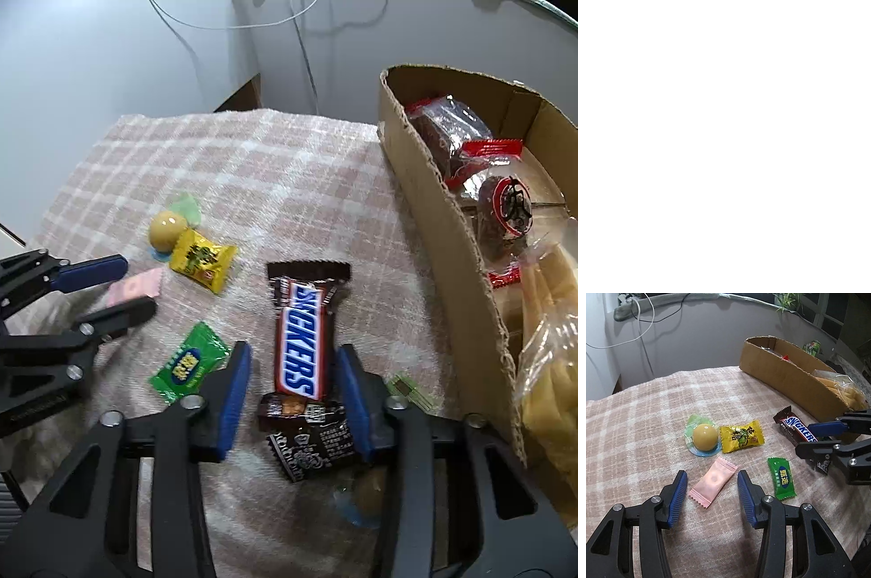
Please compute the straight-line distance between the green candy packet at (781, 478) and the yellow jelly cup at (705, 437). Close to 3.3 inches.
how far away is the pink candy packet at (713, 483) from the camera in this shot Roughly 4.4 inches.
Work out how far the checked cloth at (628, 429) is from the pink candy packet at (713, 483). Estimated: 4.7 inches.
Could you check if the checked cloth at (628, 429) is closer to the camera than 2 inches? no
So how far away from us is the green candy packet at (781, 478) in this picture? I'd say 4.7 inches.
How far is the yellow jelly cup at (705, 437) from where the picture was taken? 4.9 inches or so.
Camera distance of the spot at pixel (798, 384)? 6.7 inches or so.
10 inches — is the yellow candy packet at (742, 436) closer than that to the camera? yes
